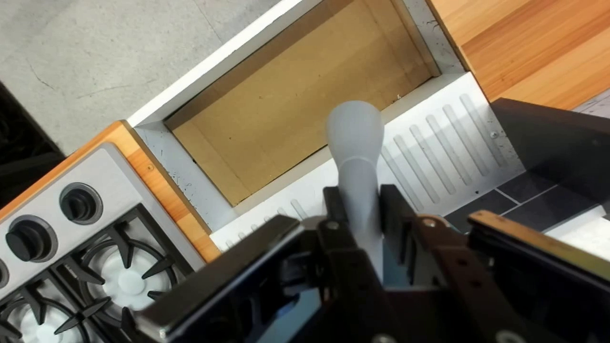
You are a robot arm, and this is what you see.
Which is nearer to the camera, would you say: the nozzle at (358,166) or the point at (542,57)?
nozzle at (358,166)
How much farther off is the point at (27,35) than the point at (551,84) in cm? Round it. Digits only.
60
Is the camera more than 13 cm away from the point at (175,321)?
no
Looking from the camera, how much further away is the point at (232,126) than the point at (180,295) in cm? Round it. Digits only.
36
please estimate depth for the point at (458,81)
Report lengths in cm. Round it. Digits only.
34
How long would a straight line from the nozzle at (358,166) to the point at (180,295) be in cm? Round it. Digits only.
10
